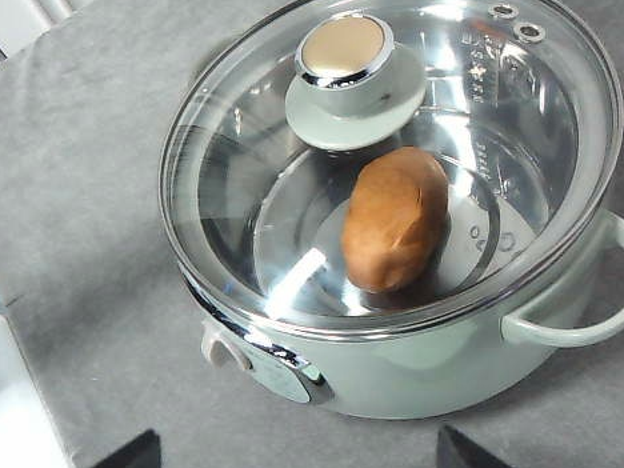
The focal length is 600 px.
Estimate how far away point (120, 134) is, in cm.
59.1
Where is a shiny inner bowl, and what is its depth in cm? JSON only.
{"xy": [518, 118], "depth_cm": 35.5}
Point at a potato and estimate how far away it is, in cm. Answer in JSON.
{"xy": [399, 198], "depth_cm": 33.8}
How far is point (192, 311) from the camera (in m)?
0.472
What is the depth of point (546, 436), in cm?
35.7
